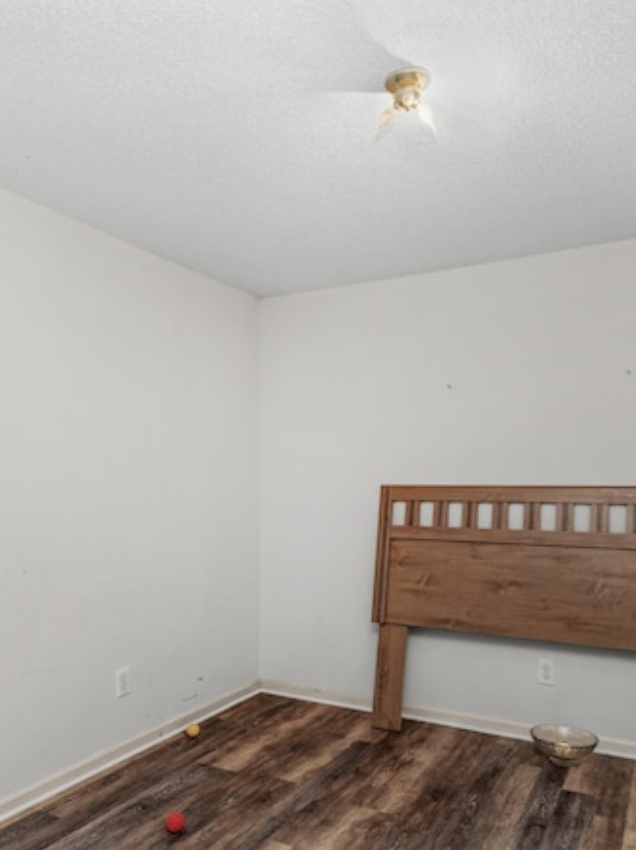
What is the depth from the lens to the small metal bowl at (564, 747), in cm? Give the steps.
Opposite edges: (530, 735), (598, 744)
Physical size across the view: about 30.1 cm
Apparent size = sqrt((598 - 530)^2 + (744 - 735)^2) = 69 px
Focal length: about 640 px
Distance = focal length * physical size / apparent size = 640 * 30.1 / 69 = 279.2 cm
